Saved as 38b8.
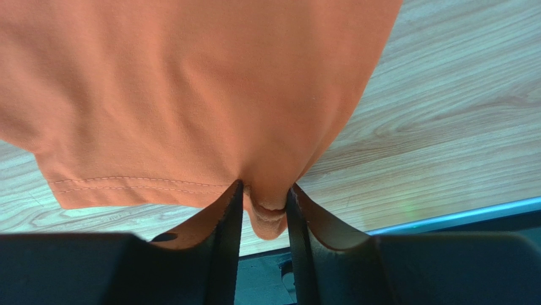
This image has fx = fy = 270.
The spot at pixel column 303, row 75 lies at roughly 11.4 cm from the camera.
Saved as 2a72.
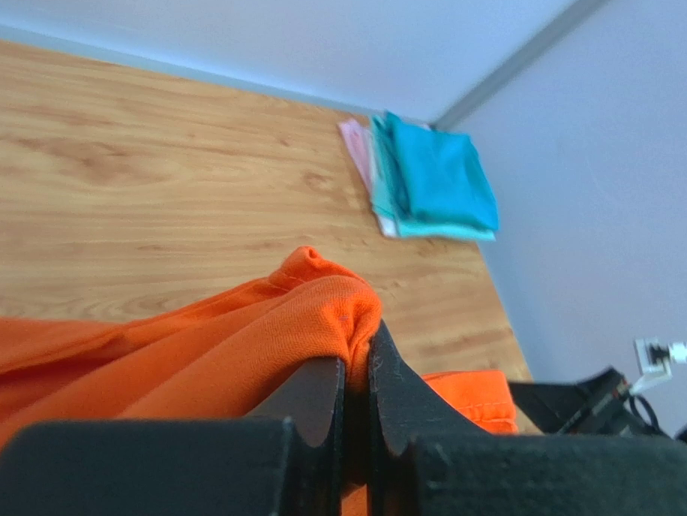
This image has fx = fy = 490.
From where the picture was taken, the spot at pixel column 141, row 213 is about 56.6 cm away.
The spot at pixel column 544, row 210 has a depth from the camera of 92.6 cm.
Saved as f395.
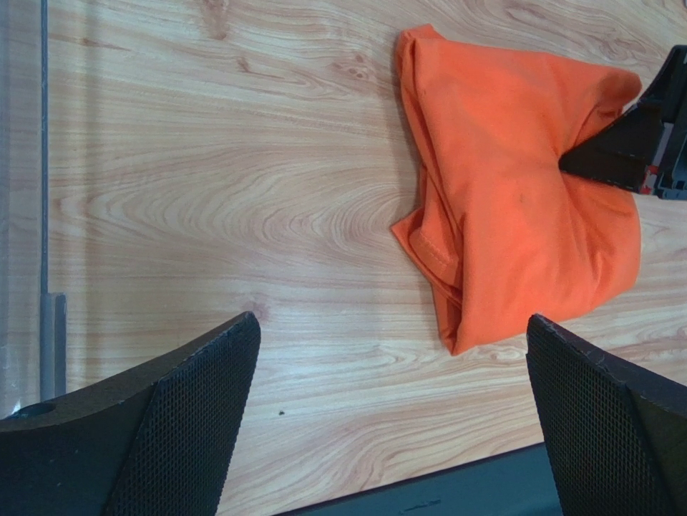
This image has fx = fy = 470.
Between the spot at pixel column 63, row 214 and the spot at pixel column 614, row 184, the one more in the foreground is the spot at pixel column 63, row 214.
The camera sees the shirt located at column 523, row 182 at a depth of 32.7 cm.
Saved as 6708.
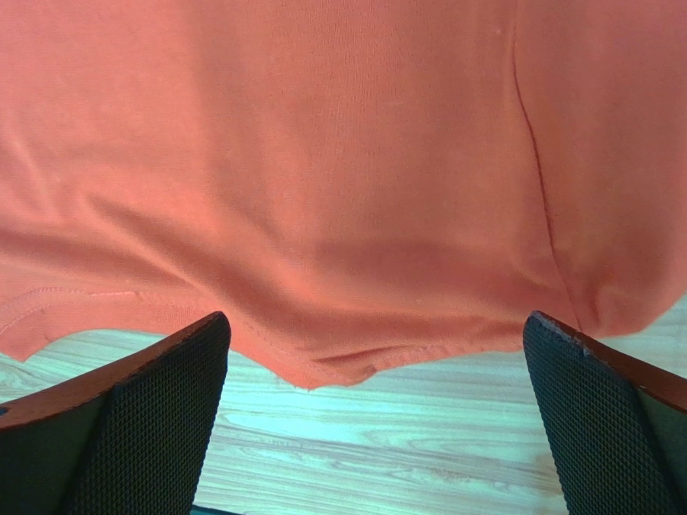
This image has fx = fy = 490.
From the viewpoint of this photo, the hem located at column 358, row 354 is 20.5 cm away.
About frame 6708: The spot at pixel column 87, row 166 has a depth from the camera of 21.0 cm.
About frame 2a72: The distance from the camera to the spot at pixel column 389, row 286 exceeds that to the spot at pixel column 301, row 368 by 65.5 cm.
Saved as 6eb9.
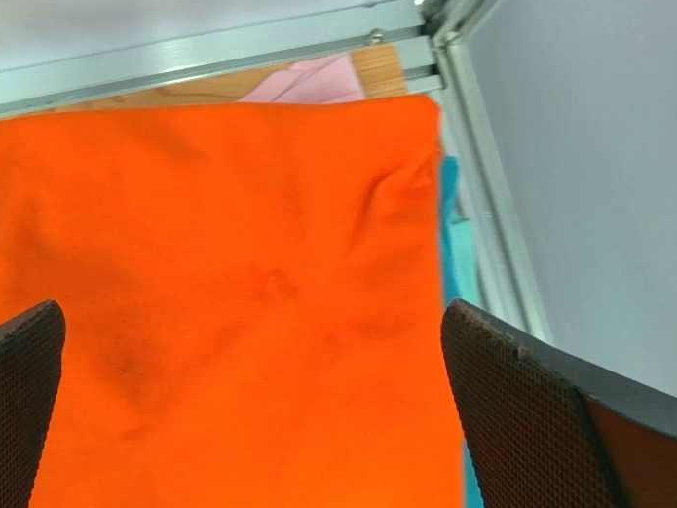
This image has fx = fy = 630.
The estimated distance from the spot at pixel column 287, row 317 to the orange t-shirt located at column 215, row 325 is 3.3 cm.
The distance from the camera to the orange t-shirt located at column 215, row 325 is 28.2 cm.
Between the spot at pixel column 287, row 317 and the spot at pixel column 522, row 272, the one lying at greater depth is the spot at pixel column 522, row 272.
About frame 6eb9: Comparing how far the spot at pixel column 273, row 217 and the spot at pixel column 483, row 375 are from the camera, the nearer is the spot at pixel column 483, row 375.
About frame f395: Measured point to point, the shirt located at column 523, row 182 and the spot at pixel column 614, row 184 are 7.3 cm apart.
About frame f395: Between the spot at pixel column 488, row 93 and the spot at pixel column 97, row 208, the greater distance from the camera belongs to the spot at pixel column 488, row 93.
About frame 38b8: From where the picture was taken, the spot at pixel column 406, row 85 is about 11.9 cm away.
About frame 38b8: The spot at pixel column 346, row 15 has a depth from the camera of 10.1 cm.
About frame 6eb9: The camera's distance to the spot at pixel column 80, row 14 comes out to 33.5 cm.
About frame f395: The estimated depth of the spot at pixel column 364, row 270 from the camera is 30.3 cm.
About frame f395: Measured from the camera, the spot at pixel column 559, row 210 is 34.2 cm away.
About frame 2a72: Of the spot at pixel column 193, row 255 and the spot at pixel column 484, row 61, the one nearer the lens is the spot at pixel column 193, row 255.
